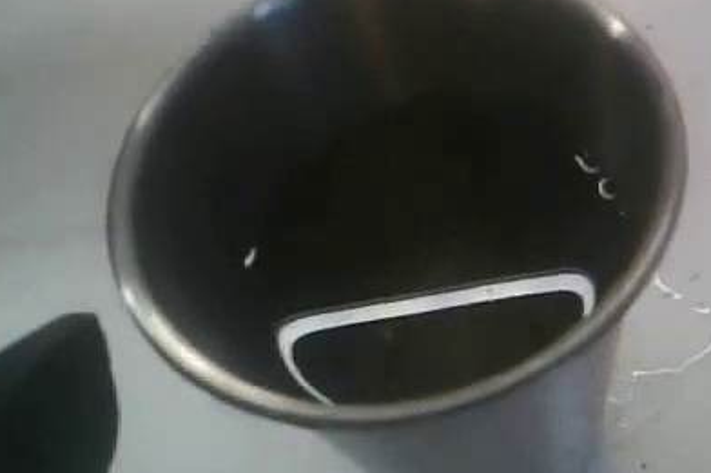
the cup @ (409, 98) in-plane end effector correction: 1.3cm to the left and 2.3cm up
axial distance tip to the cup @ (409, 98): 8.0cm
